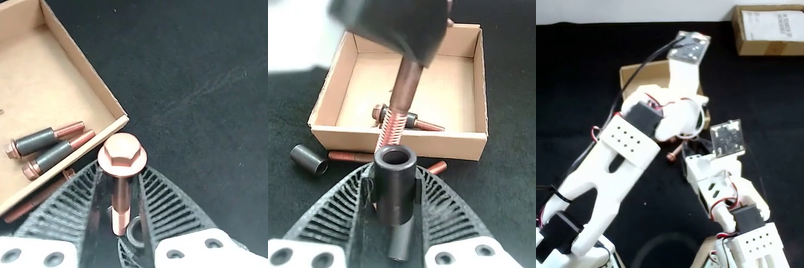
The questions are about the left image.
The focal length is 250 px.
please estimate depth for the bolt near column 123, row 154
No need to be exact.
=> 11 centimeters
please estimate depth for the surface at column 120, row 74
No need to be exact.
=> 29 centimeters
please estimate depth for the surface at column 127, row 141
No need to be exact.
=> 12 centimeters
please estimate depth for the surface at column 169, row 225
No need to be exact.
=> 9 centimeters
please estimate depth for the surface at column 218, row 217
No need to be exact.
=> 28 centimeters
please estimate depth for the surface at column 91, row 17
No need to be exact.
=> 29 centimeters
